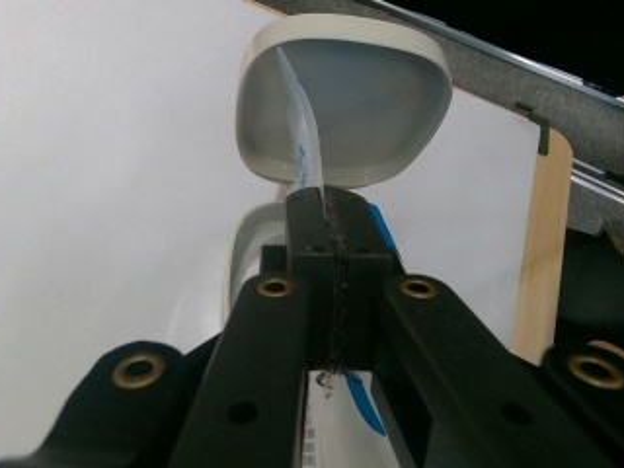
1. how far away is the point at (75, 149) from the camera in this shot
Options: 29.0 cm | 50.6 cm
29.0 cm
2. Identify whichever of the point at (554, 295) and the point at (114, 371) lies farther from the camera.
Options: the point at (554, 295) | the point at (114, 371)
the point at (554, 295)
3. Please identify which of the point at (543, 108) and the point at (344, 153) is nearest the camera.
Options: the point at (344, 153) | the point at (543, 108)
the point at (344, 153)
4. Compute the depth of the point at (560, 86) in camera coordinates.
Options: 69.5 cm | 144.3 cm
144.3 cm
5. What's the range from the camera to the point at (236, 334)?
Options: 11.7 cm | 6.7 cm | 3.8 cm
6.7 cm
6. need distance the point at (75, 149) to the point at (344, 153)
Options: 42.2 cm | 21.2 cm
21.2 cm
